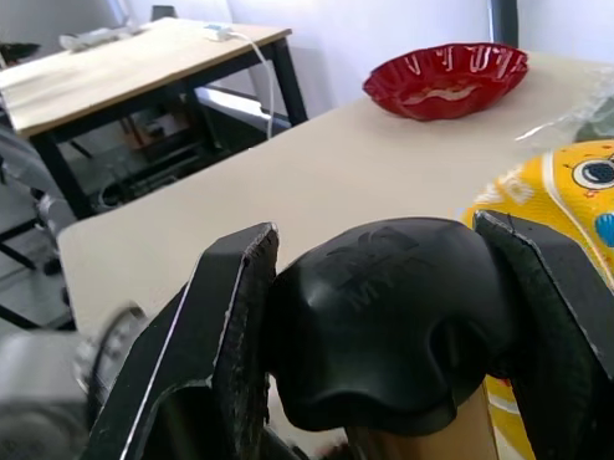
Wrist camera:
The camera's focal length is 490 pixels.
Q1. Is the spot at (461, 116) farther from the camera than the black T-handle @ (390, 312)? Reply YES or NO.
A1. YES.

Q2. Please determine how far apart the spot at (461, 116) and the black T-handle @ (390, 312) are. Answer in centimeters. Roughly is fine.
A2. The distance is about 63 cm.

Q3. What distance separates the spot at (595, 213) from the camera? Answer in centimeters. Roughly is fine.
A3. Depth: 20 cm.

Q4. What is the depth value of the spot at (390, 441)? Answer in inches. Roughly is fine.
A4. About 3 in.

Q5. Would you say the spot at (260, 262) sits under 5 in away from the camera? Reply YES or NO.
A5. YES.

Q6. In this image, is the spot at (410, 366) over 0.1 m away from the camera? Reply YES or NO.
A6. NO.

